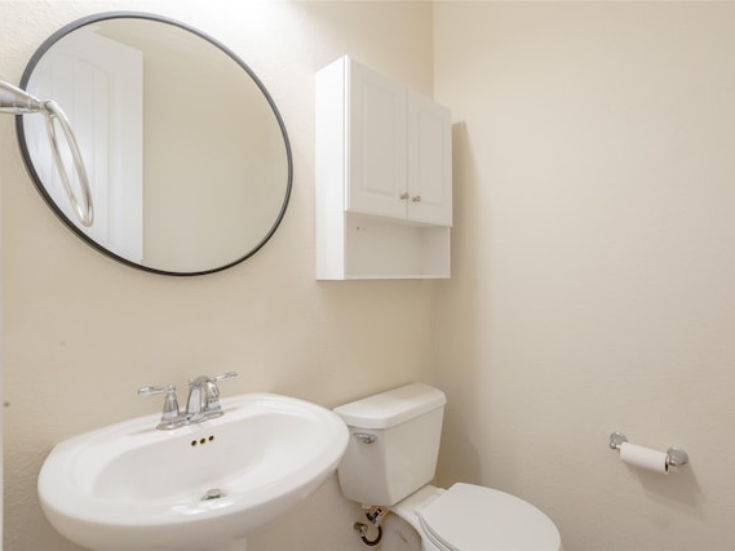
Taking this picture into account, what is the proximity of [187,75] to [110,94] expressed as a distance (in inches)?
8.0

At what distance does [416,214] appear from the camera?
1380 millimetres

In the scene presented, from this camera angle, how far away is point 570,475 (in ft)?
4.28

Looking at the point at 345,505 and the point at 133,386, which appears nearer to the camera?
the point at 133,386

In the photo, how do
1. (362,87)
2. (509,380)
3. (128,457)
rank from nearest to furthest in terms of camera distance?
1. (128,457)
2. (362,87)
3. (509,380)

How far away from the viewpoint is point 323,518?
1276 mm

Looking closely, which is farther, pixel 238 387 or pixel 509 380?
pixel 509 380

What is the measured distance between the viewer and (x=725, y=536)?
3.36ft

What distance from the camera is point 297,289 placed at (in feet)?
4.05

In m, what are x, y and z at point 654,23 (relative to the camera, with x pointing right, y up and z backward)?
(0.89, 0.78, -1.13)

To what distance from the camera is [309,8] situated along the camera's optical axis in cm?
126

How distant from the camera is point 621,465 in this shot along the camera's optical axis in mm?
1198

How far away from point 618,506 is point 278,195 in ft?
4.87

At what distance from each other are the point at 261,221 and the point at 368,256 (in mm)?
439

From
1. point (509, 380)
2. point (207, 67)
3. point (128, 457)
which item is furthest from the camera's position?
point (509, 380)

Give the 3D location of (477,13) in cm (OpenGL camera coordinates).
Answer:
(46, 110, -155)

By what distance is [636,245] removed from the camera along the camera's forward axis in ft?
3.84

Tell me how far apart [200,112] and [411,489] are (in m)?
1.37

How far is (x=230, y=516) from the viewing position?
583 mm

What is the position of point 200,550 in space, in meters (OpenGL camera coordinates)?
(-0.27, -0.44, -0.61)

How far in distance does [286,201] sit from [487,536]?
1.14 m

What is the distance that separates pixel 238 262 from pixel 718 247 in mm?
1369
